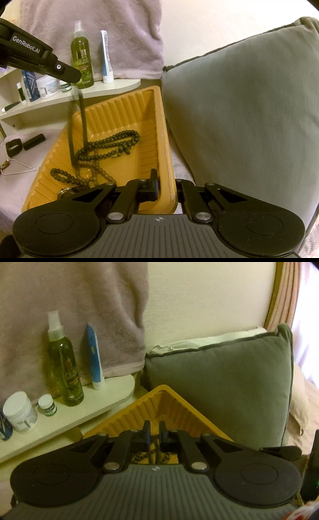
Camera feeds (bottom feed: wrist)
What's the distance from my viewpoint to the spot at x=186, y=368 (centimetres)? It's about 31.1 centimetres away.
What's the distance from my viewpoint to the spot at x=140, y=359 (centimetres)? 36.0 centimetres.
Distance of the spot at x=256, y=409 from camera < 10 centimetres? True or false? False
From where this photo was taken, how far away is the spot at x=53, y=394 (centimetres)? I'd say 25.0 centimetres.
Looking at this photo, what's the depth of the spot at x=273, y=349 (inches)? Depth: 8.6 inches.
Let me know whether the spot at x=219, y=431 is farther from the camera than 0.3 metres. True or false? False
